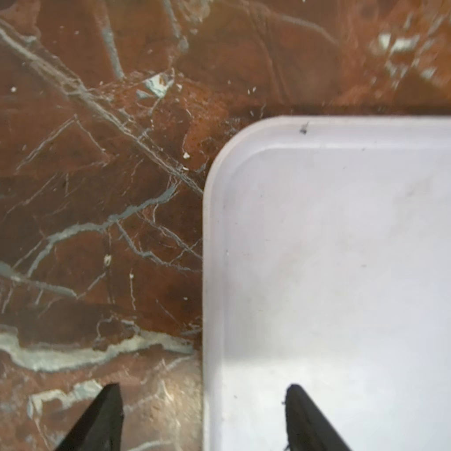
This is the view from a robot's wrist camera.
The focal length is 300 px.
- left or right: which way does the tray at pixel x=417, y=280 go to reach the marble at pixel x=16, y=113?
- Left
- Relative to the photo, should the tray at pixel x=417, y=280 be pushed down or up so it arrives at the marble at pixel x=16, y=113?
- Up
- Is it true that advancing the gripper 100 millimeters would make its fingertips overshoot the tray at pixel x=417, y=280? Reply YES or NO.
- YES
